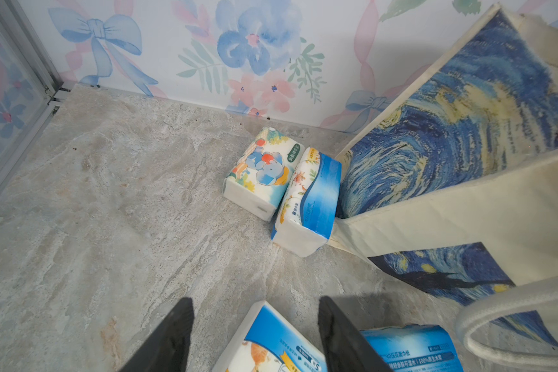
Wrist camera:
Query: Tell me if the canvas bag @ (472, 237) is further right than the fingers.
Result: Yes
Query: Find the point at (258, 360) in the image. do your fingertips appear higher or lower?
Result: Higher
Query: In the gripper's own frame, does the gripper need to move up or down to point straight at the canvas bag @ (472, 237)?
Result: down
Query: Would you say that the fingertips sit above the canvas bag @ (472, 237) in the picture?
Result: No
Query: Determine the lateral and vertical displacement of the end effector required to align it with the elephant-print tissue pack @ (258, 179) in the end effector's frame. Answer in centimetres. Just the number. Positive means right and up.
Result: (0.2, -6.1)
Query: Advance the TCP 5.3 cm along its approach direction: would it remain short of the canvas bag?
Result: Yes
